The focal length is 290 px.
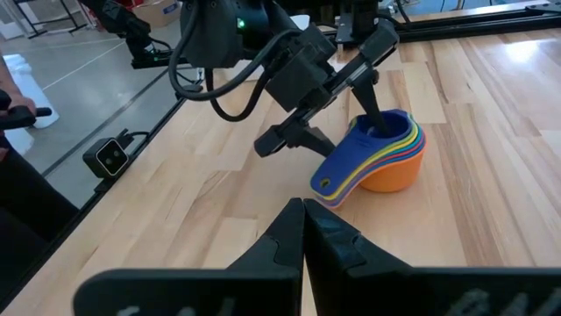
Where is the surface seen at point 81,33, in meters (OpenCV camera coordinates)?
(-3.755, -2.409, 5.404)

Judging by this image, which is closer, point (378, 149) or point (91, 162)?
point (378, 149)

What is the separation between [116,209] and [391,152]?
13.83 inches

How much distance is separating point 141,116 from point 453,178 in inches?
98.43

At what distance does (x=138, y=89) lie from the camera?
2.858 metres

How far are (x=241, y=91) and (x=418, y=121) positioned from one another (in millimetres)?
336

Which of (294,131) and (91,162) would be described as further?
(91,162)

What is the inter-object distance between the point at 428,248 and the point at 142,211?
13.14 inches

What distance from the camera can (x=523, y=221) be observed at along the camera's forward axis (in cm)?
26.5

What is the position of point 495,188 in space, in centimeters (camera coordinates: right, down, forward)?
(23.1, 3.0, 29.8)

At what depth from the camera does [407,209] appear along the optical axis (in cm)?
29.8

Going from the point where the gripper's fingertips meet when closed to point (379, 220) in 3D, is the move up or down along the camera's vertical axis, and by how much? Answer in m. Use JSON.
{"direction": "down", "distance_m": 0.044}

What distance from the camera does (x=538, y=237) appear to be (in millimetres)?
251

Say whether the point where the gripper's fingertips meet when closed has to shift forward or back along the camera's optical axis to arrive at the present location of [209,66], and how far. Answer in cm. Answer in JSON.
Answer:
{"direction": "forward", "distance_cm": 14.2}

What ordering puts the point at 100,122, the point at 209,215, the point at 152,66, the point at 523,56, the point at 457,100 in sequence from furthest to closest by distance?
the point at 100,122 → the point at 152,66 → the point at 523,56 → the point at 457,100 → the point at 209,215

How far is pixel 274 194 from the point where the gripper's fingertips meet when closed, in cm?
24.1

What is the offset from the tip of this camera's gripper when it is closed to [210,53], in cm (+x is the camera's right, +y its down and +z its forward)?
(-6.8, -11.1, 13.8)

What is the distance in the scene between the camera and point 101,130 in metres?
2.341

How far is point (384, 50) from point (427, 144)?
0.168 meters

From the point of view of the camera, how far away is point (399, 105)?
444 millimetres

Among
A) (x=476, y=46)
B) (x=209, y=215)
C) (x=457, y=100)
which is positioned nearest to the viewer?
(x=209, y=215)

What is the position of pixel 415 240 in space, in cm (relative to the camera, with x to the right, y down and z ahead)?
(13.2, 7.7, 27.0)

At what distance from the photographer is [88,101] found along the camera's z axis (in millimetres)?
2851

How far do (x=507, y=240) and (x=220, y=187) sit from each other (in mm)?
310

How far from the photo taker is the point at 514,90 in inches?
16.50

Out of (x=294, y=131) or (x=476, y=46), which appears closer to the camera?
(x=294, y=131)

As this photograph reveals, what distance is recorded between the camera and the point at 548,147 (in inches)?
12.88
